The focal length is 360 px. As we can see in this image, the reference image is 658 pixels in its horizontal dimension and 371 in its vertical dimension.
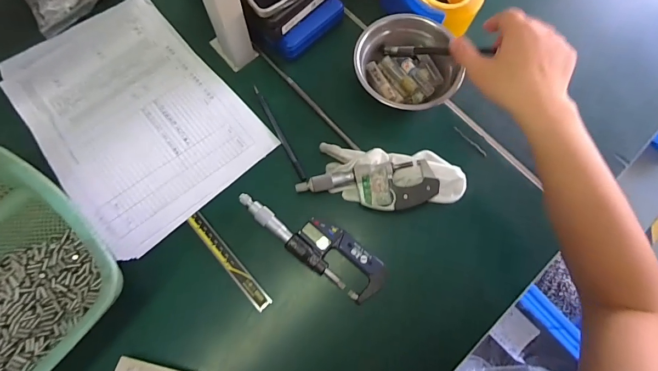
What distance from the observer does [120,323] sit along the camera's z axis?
1.294 feet

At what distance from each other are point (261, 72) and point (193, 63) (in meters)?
0.089

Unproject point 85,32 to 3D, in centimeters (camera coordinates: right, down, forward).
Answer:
(-32.0, -20.1, 47.3)

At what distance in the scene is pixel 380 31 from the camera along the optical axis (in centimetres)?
42.9

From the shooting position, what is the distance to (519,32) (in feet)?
1.096

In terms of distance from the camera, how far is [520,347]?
70.4cm

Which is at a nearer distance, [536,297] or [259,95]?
[259,95]

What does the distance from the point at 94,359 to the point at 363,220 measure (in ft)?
1.128

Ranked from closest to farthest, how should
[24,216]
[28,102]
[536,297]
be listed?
1. [24,216]
2. [28,102]
3. [536,297]

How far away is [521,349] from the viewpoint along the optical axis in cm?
70.2

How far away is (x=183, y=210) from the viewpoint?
411 millimetres

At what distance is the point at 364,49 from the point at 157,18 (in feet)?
0.934

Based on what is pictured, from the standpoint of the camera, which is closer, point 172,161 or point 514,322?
point 172,161

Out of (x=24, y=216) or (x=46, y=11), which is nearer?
(x=24, y=216)

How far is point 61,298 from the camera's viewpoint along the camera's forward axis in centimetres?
37.0

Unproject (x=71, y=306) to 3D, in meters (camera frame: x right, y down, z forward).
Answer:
(-0.263, 0.123, 0.368)

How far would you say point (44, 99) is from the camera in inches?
17.42

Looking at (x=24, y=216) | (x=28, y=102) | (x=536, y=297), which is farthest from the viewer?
(x=536, y=297)

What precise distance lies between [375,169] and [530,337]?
54.7 centimetres

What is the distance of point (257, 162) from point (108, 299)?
205 millimetres

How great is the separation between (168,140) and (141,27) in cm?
17.6

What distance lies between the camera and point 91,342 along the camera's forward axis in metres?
0.375

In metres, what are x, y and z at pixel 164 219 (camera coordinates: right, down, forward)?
(-0.185, 0.038, 0.405)
